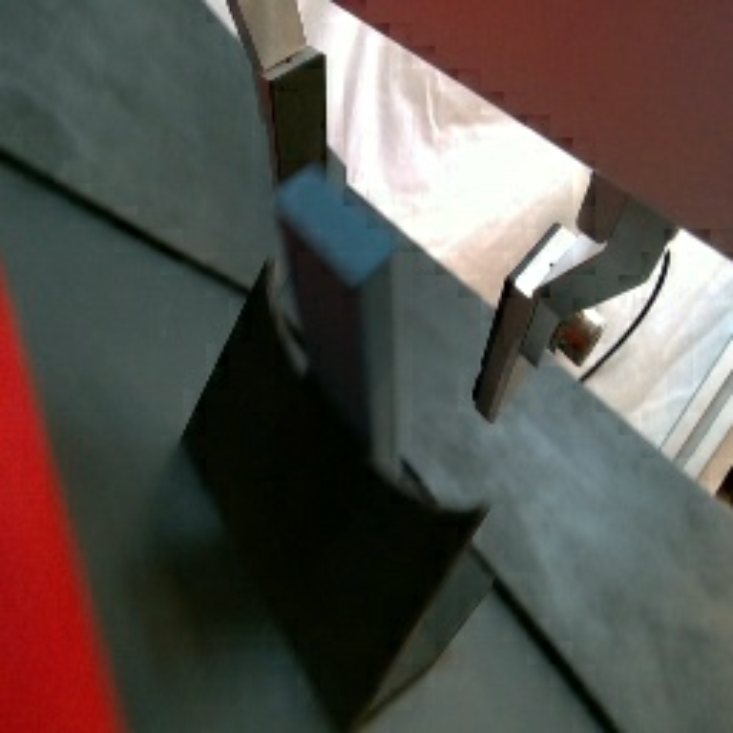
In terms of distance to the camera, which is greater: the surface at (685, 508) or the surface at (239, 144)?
surface at (239, 144)
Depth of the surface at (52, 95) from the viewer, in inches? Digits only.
12.3
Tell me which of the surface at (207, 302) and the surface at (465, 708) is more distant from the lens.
surface at (207, 302)
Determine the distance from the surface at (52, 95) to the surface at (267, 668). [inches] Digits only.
13.0
